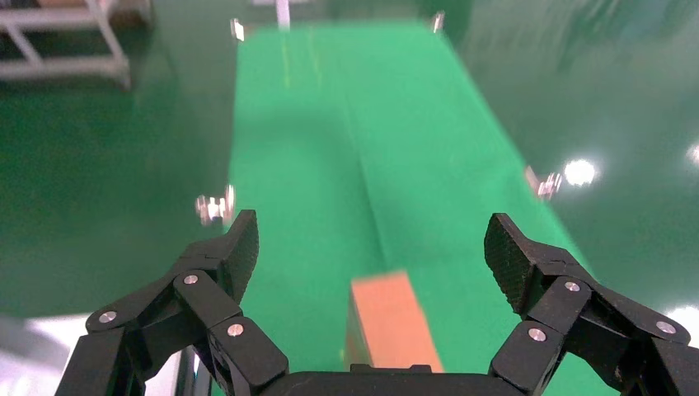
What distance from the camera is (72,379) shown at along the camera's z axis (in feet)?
0.229

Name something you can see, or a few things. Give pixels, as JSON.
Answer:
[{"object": "small brown cardboard box", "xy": [392, 323]}]

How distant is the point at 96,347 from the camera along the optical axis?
7.7cm

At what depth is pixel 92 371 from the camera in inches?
2.81

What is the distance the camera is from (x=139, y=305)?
9.2 centimetres

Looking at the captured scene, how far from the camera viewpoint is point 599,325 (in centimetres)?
9.2

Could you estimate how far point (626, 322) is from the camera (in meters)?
0.089

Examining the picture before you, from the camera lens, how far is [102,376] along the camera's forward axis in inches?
2.77

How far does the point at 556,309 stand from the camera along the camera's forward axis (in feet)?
0.299
